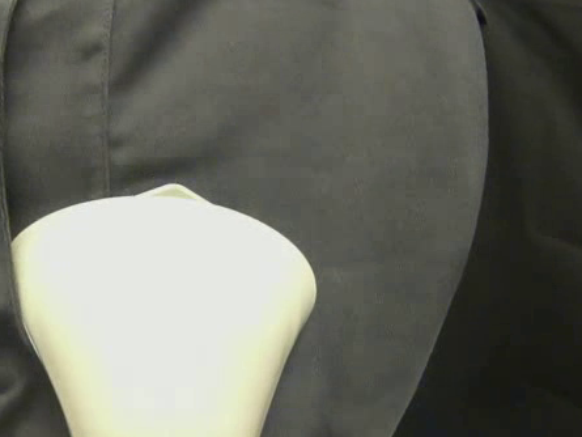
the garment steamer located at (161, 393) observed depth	9.6 cm.
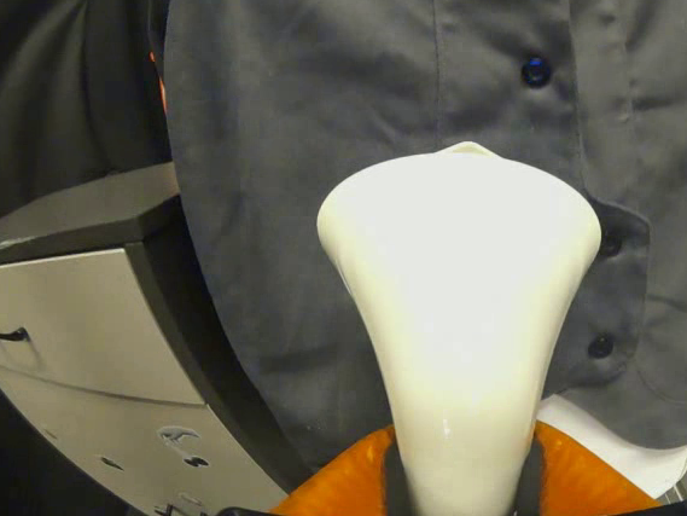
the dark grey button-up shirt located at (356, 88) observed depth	18.5 cm.
